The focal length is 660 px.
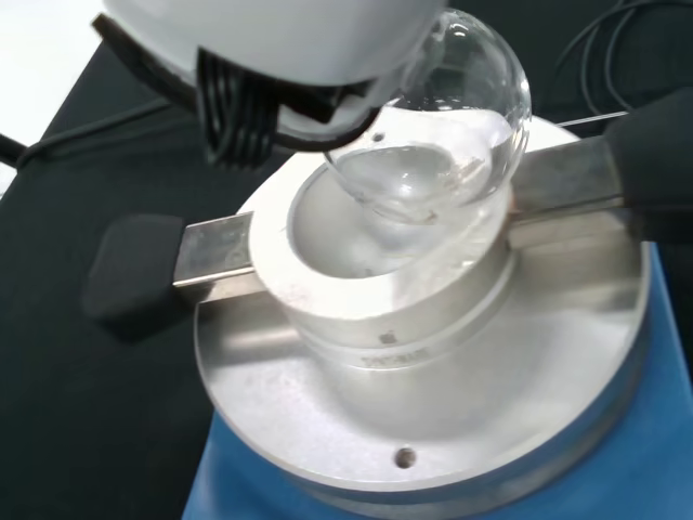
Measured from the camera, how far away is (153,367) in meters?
0.340

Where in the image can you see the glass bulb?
[444, 130]

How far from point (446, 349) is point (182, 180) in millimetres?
288

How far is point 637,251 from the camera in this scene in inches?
7.32

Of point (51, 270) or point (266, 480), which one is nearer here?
point (266, 480)

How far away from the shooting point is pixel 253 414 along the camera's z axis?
0.195 m

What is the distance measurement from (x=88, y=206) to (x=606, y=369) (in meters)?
0.369

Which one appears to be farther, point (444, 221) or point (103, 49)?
point (103, 49)

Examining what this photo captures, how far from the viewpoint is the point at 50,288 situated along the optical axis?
1.326 ft

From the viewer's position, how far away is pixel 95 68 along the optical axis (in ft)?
1.814

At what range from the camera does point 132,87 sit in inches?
20.39

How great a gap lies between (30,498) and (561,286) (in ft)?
0.880

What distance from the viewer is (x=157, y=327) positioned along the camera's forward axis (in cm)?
21.1

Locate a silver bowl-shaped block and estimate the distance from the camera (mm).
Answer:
(379,282), 174 mm

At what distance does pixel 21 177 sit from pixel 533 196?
0.430 metres

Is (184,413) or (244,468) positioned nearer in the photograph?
(244,468)

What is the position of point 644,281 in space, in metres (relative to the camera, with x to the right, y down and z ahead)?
(0.080, 0.005, 0.180)

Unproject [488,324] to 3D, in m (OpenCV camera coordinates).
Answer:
(0.039, 0.018, 0.186)

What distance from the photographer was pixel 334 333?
18.1cm
